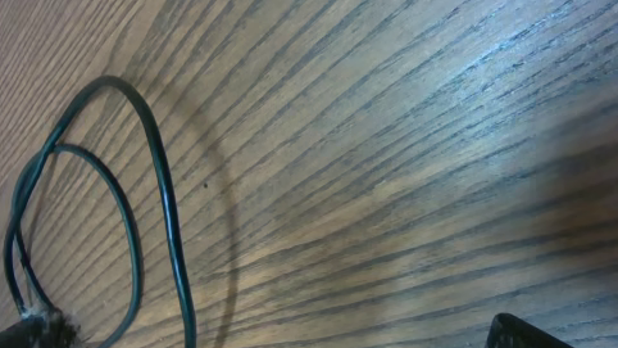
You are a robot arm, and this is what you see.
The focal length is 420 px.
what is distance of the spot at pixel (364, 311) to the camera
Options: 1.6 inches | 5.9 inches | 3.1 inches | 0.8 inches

5.9 inches

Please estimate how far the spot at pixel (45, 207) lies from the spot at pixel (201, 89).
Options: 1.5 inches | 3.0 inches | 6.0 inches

6.0 inches

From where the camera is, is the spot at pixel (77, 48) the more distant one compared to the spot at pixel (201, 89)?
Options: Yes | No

Yes

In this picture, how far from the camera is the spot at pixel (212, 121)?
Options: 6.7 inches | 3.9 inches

6.7 inches

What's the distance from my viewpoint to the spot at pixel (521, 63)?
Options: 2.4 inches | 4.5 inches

4.5 inches

